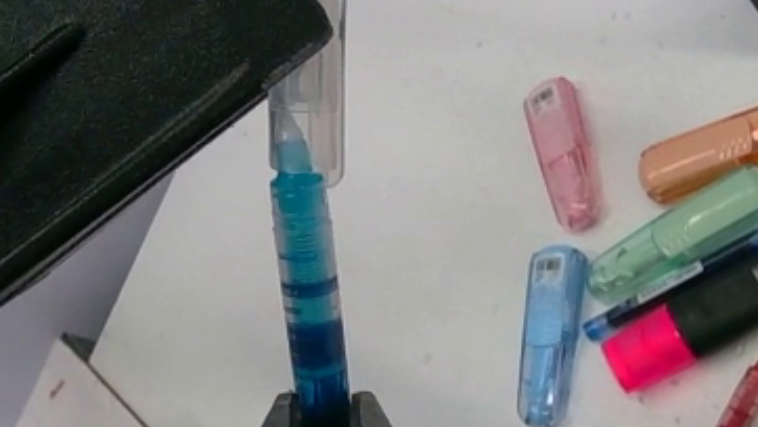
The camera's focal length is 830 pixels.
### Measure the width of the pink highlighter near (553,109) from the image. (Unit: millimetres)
26 millimetres wide.

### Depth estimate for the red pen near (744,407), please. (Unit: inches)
The camera is 12.1 inches from the red pen near (744,407).

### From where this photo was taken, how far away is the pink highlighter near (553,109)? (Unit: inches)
Around 16.2 inches.

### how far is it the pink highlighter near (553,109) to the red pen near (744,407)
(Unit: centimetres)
Just about 17.6 centimetres.

